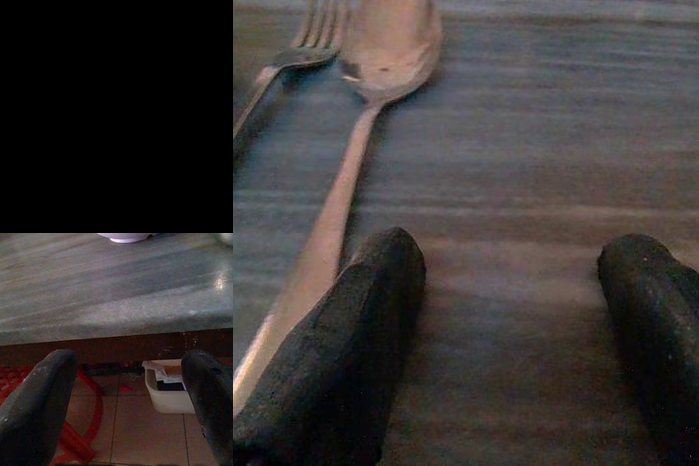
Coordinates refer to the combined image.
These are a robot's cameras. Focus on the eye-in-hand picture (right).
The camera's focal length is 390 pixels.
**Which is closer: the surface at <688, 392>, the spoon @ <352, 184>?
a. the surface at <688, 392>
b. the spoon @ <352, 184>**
a

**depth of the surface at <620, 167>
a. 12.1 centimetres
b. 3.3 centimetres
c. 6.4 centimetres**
a

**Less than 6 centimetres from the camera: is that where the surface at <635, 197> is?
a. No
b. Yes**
a

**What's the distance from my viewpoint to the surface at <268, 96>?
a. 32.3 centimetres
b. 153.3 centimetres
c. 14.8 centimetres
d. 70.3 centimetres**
c

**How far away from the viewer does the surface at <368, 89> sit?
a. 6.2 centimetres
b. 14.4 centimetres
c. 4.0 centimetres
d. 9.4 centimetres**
b

